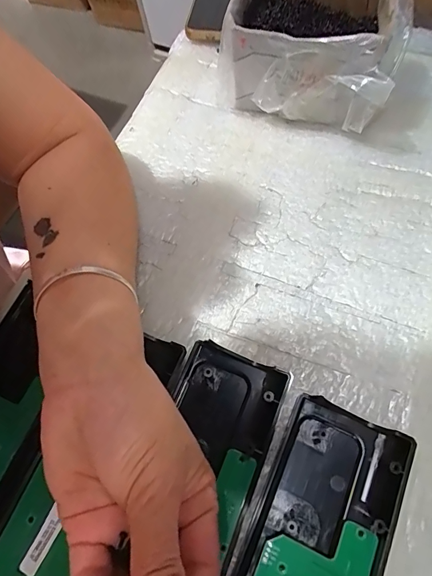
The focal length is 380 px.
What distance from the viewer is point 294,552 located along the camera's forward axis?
213mm

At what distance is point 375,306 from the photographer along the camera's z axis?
0.270 meters

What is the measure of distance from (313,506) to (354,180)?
24.0cm

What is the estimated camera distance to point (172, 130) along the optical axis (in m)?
0.344

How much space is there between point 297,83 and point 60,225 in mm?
218

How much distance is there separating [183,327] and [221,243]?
0.072 meters

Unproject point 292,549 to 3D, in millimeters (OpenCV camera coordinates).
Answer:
(42, 143, 213)

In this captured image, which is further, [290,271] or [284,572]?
[290,271]

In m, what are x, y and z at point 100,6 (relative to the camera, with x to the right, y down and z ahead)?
(-0.507, -1.236, 1.641)

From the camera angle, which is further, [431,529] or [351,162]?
[351,162]

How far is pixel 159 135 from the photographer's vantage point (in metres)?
0.344

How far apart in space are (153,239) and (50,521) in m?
0.197

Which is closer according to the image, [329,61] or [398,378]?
[398,378]

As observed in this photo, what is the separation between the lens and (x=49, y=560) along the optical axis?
22.3 centimetres

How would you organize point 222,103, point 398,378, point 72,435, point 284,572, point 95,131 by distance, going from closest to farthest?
point 72,435 → point 284,572 → point 398,378 → point 95,131 → point 222,103

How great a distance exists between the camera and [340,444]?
0.236 m

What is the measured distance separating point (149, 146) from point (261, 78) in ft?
0.367

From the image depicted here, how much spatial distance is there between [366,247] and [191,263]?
0.440 feet

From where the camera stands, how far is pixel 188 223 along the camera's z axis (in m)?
0.307

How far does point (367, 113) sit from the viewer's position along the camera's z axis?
29.7 centimetres

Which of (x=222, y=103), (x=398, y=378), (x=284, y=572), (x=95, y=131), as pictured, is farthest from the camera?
(x=222, y=103)

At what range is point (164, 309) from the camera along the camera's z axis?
0.935 ft

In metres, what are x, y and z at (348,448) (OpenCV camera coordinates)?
(0.080, 0.097, 0.235)
